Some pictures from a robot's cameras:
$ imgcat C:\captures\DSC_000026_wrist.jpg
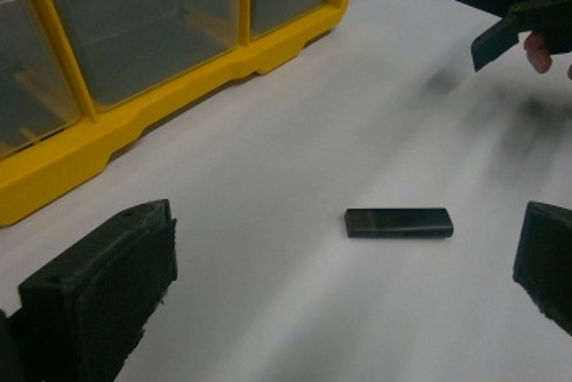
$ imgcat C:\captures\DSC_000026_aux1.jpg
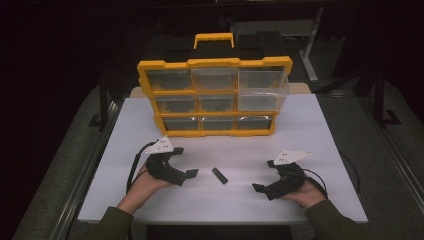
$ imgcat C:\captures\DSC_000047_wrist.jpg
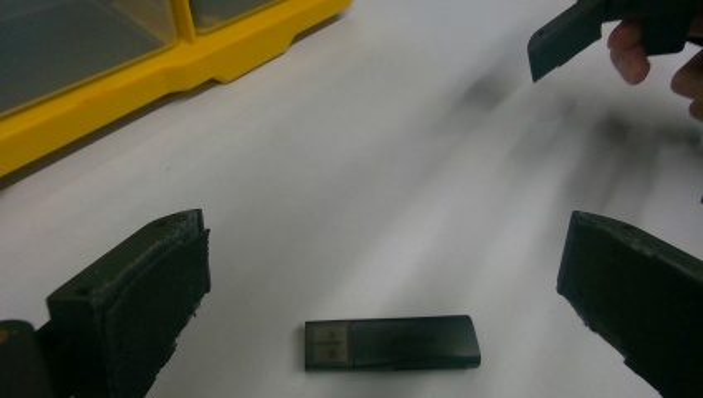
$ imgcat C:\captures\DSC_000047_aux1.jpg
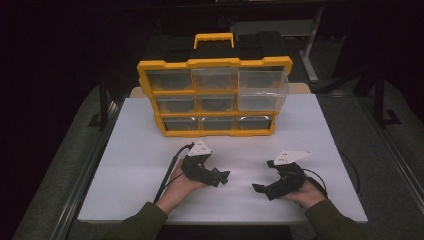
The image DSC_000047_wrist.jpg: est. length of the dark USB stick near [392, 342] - 0.061 meters
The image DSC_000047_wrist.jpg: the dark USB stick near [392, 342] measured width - 0.017 meters
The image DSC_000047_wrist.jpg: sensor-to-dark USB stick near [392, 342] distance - 0.124 meters
